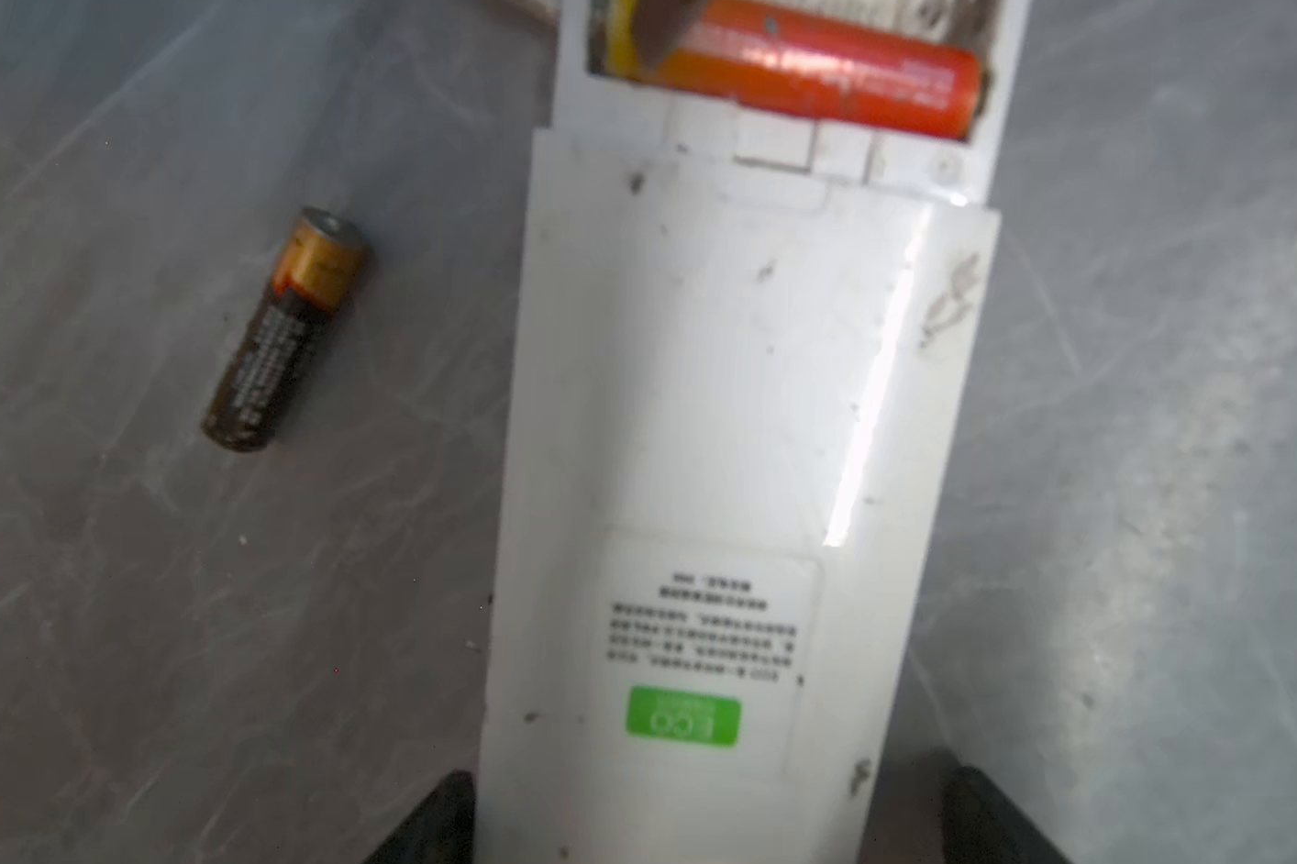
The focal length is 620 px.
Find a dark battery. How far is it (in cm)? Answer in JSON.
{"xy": [285, 329], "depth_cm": 10.4}
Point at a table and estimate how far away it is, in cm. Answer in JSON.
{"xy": [1285, 487], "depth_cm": 8.0}
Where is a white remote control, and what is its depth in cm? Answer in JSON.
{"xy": [733, 448], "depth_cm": 7.5}
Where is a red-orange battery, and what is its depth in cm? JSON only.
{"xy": [817, 72], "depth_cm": 6.9}
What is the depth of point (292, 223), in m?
0.109
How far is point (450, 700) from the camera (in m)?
0.117
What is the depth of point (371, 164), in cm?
10.4
